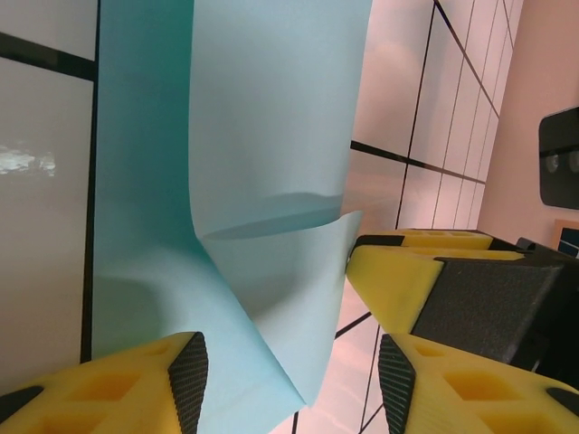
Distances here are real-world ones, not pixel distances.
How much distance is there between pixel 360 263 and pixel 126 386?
0.101m

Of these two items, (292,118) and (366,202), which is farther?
(366,202)

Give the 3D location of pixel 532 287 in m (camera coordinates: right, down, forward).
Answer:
(0.080, 0.022, 0.116)

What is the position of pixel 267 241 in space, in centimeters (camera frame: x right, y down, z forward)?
(-0.7, 0.8, 12.2)

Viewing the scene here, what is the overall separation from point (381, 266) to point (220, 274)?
6.4 centimetres

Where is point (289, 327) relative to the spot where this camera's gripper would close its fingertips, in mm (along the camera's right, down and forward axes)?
(-1, 9, 47)

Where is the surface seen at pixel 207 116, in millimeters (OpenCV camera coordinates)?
(-22, -28, 97)

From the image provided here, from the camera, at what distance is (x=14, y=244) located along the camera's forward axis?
0.066 m

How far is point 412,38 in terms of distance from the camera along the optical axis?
0.203 metres

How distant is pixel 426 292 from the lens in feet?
0.405

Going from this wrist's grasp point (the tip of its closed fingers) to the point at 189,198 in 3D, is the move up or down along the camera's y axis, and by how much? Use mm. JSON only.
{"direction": "up", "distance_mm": 40}

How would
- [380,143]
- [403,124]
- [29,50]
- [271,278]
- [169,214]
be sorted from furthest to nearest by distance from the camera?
[403,124] > [380,143] > [271,278] > [169,214] > [29,50]

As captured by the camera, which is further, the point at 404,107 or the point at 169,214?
the point at 404,107

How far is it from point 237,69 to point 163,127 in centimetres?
3.0

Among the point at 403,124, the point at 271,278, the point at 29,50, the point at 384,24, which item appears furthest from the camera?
the point at 403,124

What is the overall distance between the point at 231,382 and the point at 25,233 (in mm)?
87

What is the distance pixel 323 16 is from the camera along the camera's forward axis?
130 mm

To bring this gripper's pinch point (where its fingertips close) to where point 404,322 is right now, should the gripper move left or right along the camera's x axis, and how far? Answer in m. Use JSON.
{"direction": "right", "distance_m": 0.041}

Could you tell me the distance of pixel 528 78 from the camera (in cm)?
53.9

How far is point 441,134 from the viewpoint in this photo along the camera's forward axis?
29.0cm

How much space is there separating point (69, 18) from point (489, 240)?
0.173 meters

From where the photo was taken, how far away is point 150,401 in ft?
0.200

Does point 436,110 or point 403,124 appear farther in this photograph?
point 436,110

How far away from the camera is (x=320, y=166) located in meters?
0.148

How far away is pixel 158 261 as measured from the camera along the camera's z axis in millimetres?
93

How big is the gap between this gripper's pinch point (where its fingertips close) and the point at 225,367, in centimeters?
4.1

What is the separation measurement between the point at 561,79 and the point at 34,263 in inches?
26.53
